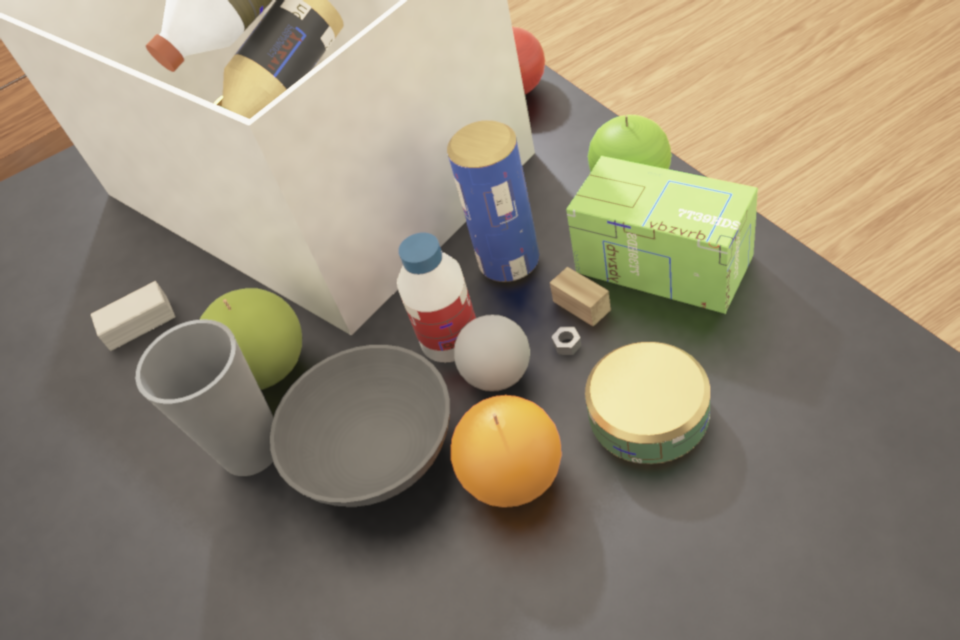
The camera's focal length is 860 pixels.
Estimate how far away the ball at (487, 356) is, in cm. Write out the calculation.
Actual size ≈ 5.5 cm
Opposite edges: (465, 379), (518, 326)
Apparent size = sqrt((518 - 465)^2 + (379 - 326)^2) = 75 px
Depth = focal length * actual size / apparent size = 860 * 5.5 / 75 = 63.1 cm
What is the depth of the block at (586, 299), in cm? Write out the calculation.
Actual size ≈ 5.0 cm
Opposite edges: (553, 279), (607, 312)
Apparent size = sqrt((607 - 553)^2 + (312 - 279)^2) = 63 px
Depth = focal length * actual size / apparent size = 860 * 5.0 / 63 = 68.3 cm
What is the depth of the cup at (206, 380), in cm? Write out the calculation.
Actual size ≈ 10.6 cm
Opposite edges: (158, 337), (269, 437)
Apparent size = sqrt((269 - 158)^2 + (437 - 337)^2) = 149 px
Depth = focal length * actual size / apparent size = 860 * 10.6 / 149 = 61.2 cm
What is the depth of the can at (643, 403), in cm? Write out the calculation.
Actual size ≈ 8.2 cm
Opposite edges: (586, 403), (709, 403)
Apparent size = 709 - 586 = 123 px
Depth = focal length * actual size / apparent size = 860 * 8.2 / 123 = 57.3 cm
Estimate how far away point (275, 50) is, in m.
0.75
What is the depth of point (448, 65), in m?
0.68
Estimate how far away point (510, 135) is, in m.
0.64
